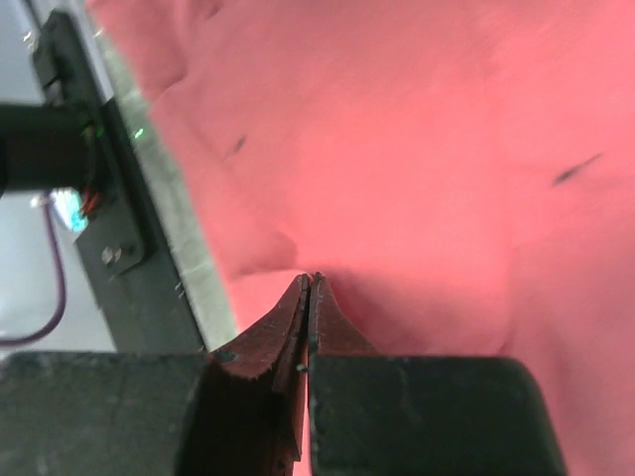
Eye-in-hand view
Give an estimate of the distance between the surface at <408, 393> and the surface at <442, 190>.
Close to 5 inches.
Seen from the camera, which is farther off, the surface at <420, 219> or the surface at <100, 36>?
It's the surface at <100, 36>.
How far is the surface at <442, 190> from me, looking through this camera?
Looks like 6 inches.
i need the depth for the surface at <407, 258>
It's about 6 inches away.
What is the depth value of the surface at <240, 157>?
About 8 inches.
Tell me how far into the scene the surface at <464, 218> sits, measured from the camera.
Its depth is about 6 inches.
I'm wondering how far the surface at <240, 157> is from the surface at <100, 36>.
Around 7 inches.
